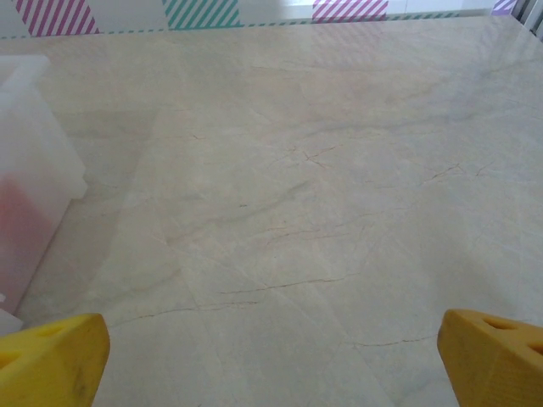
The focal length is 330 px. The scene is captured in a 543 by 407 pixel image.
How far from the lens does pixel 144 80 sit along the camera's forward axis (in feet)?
1.023

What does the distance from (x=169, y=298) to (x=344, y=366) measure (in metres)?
0.090

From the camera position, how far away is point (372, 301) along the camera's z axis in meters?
0.164

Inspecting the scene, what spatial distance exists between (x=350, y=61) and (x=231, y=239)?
8.89 inches

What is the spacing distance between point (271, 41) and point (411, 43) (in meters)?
0.144

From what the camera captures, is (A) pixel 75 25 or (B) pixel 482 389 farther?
(A) pixel 75 25

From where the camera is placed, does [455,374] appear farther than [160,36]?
No

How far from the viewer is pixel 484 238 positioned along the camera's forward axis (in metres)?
0.184

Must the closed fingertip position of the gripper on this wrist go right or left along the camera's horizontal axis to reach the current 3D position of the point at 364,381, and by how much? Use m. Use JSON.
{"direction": "right", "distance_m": 0.040}

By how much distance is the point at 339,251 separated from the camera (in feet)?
0.601

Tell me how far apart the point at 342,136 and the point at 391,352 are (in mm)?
152

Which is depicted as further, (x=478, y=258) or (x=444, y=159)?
(x=444, y=159)

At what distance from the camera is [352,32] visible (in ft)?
1.176

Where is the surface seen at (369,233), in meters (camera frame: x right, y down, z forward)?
(0.058, 0.016, 0.190)

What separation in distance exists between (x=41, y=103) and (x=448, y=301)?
233mm

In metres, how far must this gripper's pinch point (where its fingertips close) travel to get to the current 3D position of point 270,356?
0.066

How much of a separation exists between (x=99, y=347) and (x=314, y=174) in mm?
164

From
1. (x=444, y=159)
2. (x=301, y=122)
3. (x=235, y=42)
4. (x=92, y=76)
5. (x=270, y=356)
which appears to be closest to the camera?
(x=270, y=356)

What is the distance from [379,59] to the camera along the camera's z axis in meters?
0.318

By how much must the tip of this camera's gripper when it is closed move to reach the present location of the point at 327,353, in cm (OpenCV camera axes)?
(2.5, 3.2, 5.7)

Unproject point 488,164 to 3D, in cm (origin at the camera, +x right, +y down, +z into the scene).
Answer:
(14.7, -2.7, 22.1)

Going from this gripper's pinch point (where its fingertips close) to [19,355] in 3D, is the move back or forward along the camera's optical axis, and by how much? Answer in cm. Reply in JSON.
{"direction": "back", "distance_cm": 2.5}

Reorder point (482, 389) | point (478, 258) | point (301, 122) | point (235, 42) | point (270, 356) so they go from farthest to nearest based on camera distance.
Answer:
point (235, 42) > point (301, 122) > point (478, 258) > point (270, 356) > point (482, 389)

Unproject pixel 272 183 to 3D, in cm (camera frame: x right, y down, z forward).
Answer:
(0.3, -1.4, 21.8)

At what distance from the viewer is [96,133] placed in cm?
26.2

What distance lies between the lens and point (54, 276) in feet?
0.593

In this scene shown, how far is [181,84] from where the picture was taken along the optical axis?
0.304 m
